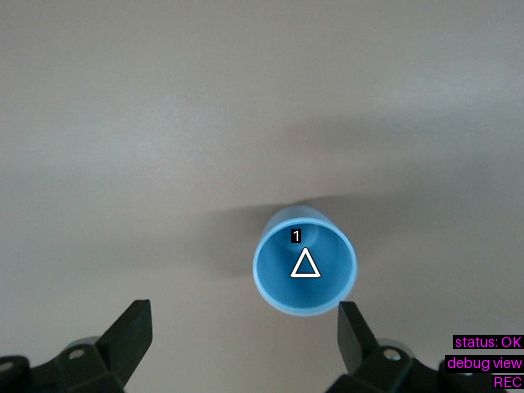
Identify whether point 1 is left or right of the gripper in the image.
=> Right.
